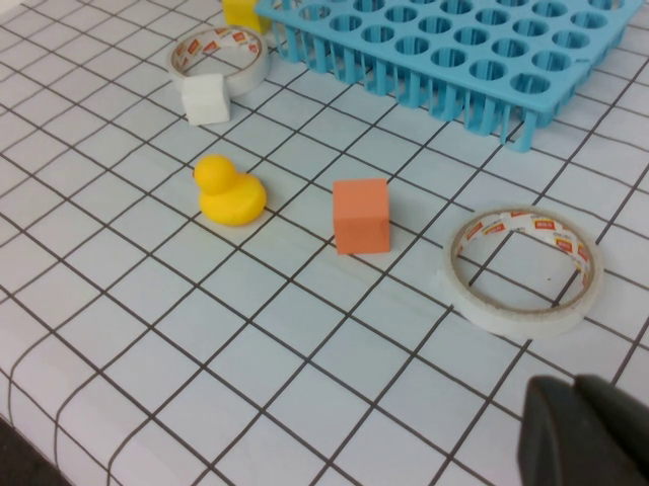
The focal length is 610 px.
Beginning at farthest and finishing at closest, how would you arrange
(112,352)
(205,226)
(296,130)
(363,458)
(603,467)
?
(296,130)
(205,226)
(112,352)
(363,458)
(603,467)

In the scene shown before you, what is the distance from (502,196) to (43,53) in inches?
18.61

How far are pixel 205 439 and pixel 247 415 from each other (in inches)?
1.03

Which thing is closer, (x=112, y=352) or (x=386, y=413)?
(x=386, y=413)

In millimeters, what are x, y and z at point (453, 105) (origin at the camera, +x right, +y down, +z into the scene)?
(108, -113, 481)

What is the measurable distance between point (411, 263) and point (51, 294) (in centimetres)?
24.1

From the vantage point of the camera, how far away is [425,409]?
33.7 centimetres

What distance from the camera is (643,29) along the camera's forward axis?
545mm

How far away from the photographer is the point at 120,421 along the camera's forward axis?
34.9 cm

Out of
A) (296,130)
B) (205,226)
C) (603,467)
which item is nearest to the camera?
(603,467)

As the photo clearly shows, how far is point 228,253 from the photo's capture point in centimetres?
42.4

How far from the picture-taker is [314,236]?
42.9 centimetres

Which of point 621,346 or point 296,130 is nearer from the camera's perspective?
point 621,346

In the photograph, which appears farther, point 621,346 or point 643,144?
point 643,144

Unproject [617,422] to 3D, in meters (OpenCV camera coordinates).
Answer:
(0.045, 0.026, 0.092)

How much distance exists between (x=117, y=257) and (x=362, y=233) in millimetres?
173

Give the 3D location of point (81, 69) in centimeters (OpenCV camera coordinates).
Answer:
(-22.5, -17.4, 59.3)

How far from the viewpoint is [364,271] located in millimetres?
402

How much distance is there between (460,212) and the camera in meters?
0.429

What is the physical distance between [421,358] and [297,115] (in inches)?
9.97

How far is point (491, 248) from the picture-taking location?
40.4 cm

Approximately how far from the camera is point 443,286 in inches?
15.16

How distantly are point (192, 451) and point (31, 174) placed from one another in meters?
0.288
